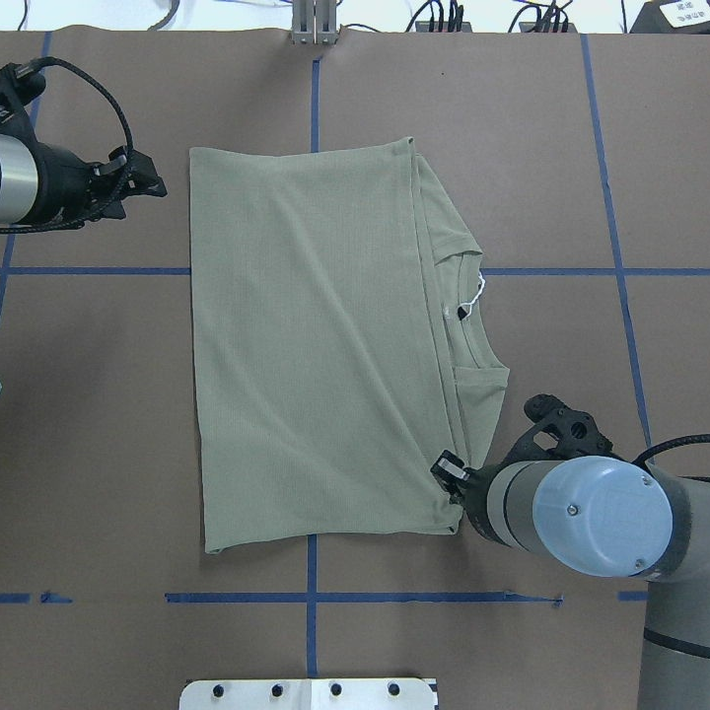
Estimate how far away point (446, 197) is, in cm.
93.1
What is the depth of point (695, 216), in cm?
93.2
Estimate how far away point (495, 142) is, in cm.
97.7
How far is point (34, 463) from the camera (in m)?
0.804
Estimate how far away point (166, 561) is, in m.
0.768
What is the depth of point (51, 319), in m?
0.868
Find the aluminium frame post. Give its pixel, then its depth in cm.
(313, 22), 99.0 cm
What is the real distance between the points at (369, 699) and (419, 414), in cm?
31.4
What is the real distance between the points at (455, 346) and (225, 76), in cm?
53.1
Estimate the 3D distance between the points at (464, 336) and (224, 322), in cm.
30.0
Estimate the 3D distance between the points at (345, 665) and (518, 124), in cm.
74.7
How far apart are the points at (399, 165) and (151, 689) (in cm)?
70.4
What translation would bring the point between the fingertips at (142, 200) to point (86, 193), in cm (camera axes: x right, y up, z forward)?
-1.7, -2.2, -12.9
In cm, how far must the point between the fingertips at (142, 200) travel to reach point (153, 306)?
16.2
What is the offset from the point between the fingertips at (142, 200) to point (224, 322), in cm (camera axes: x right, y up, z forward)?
7.7, -13.2, 8.9
